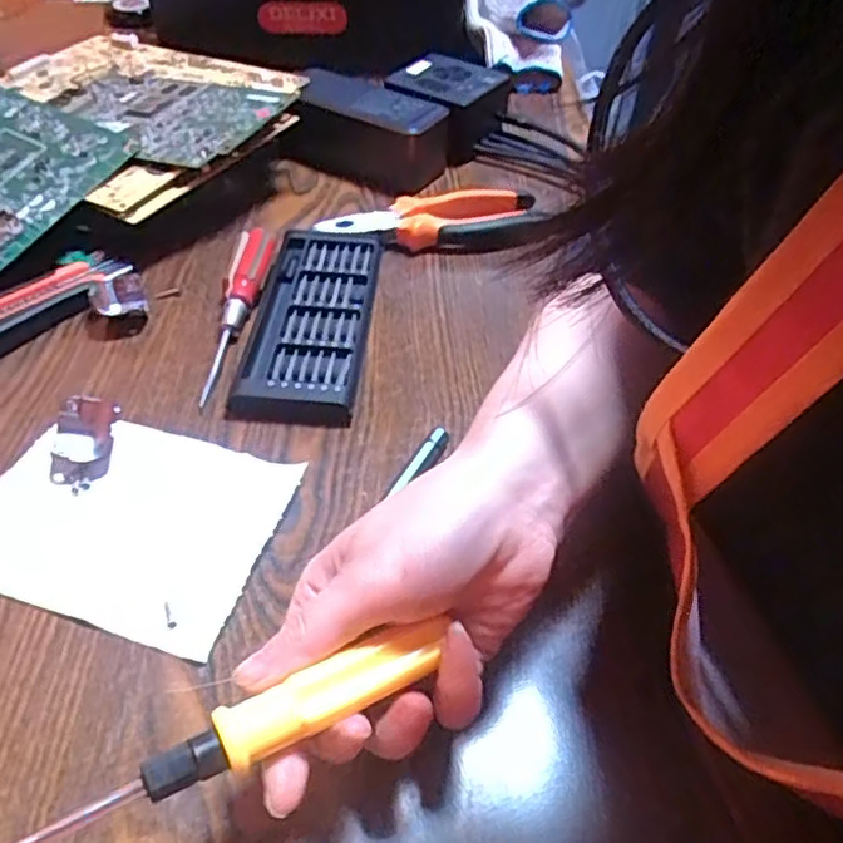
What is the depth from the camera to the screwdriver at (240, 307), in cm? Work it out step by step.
Opposite edges: (263, 229), (198, 407)
Real size across the line of sight ≈ 11.3 cm
Size in the image = sqrt((263 - 198)^2 + (407 - 229)^2) = 189 px
Focal length ≈ 770 px
Distance from the camera = focal length * real size / size in the image = 770 * 11.3 / 189 = 46.0 cm
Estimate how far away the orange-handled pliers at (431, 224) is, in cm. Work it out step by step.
Opposite edges: (313, 224), (542, 223)
Real size across the line of sight ≈ 15.9 cm
Size in the image = sqrt((542 - 313)^2 + (224 - 223)^2) = 229 px
Distance from the camera = focal length * real size / size in the image = 770 * 15.9 / 229 = 53.5 cm
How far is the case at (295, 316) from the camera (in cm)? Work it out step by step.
Opposite edges: (325, 234), (286, 423)
Real size across the line of sight ≈ 11.5 cm
Size in the image = sqrt((325 - 286)^2 + (423 - 234)^2) = 193 px
Distance from the camera = focal length * real size / size in the image = 770 * 11.5 / 193 = 45.9 cm
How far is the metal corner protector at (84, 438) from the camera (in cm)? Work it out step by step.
Opposite edges: (92, 398), (73, 492)
Real size across the line of sight ≈ 4.8 cm
Size in the image = sqrt((92 - 73)^2 + (492 - 398)^2) = 96 px
Distance from the camera = focal length * real size / size in the image = 770 * 4.8 / 96 = 38.5 cm
